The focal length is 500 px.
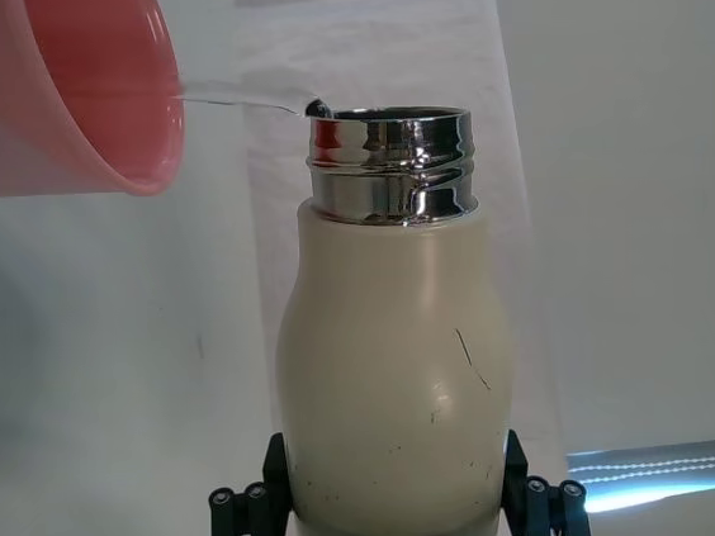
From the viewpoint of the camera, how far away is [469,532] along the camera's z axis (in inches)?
5.54

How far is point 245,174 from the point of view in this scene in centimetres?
51.9

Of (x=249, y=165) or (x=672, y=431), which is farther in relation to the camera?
(x=672, y=431)

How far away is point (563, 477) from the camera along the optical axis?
52.1cm

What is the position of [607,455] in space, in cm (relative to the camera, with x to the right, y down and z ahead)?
(37.5, 28.1, 72.2)

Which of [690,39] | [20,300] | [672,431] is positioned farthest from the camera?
[672,431]

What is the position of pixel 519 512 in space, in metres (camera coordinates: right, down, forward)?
(0.049, 0.074, 0.146)

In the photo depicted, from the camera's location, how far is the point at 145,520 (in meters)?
0.248

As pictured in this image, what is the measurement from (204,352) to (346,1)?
0.475 meters

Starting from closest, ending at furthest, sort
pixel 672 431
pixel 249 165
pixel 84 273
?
pixel 84 273
pixel 249 165
pixel 672 431

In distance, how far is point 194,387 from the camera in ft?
1.079

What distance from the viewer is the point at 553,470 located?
52.2 cm

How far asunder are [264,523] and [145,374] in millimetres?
156

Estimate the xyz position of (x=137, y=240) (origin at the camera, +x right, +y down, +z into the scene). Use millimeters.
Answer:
(-122, -15, 282)

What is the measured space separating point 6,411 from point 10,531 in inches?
1.57

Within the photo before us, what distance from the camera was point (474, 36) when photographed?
60.0 cm

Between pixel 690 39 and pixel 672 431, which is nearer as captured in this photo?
pixel 690 39

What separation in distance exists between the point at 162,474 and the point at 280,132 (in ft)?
1.404

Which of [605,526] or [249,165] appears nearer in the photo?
[249,165]

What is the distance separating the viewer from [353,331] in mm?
121

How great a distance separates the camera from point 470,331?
125 millimetres

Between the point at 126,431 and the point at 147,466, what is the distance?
0.028 m

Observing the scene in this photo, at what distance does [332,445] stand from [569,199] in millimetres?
650
